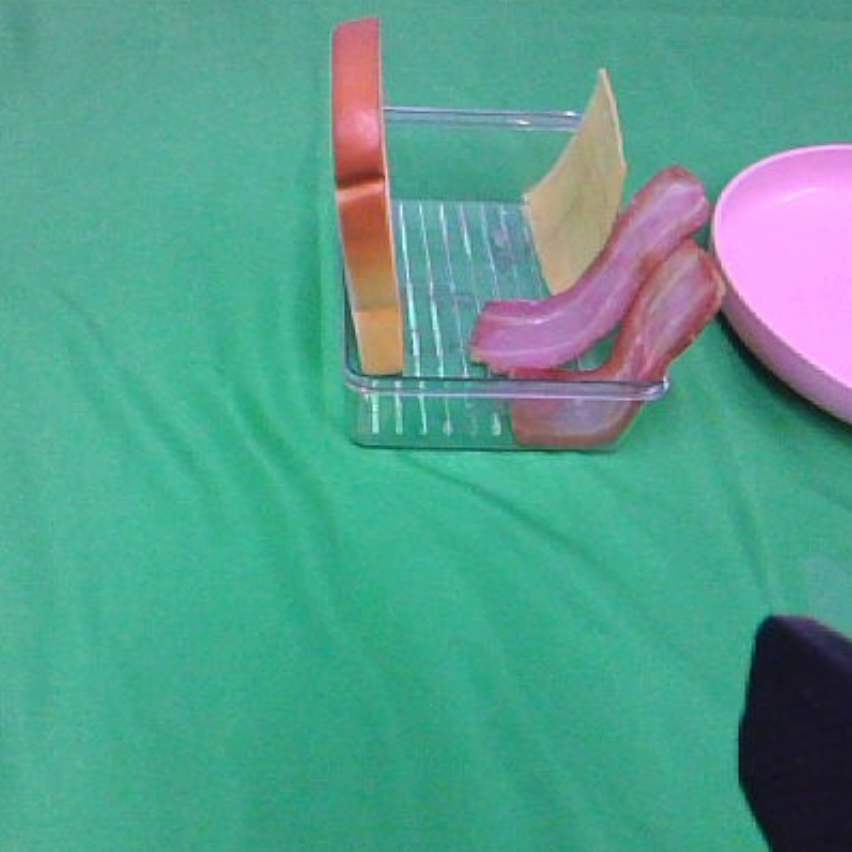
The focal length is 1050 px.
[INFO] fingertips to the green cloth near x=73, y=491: 0.33 m
